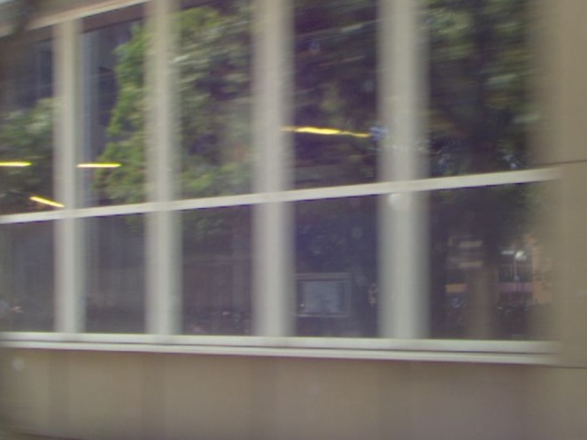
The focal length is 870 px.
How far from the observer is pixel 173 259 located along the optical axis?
779cm

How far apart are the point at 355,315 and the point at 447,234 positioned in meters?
1.06

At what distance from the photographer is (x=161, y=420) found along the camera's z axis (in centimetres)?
751

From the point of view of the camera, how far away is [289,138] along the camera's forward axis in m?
7.30

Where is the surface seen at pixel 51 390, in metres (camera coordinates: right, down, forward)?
(-2.33, 1.59, 8.23)

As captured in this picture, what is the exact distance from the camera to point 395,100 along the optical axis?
672 cm

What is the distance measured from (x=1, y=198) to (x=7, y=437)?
3.42 ft

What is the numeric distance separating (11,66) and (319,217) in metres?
4.73

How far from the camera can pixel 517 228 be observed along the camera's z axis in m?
6.12

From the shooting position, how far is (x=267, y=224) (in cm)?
723

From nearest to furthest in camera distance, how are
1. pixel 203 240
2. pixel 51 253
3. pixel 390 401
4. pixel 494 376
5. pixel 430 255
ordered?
pixel 494 376 → pixel 390 401 → pixel 430 255 → pixel 51 253 → pixel 203 240

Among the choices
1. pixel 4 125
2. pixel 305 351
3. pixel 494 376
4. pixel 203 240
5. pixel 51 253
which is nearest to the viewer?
pixel 4 125

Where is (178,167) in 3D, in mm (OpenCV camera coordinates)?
(-1036, -440, 7882)

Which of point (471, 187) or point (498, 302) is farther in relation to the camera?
point (498, 302)

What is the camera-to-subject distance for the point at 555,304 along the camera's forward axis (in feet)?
17.9

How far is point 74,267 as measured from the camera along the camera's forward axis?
838 cm

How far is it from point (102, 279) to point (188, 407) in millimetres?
1619

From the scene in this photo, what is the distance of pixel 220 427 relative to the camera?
7149mm

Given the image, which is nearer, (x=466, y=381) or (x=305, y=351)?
(x=466, y=381)

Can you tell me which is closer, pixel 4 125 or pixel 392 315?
pixel 4 125

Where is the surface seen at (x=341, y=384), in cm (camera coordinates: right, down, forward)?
(37, 122, 660)

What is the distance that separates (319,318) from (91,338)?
2.19m

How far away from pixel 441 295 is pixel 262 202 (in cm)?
169
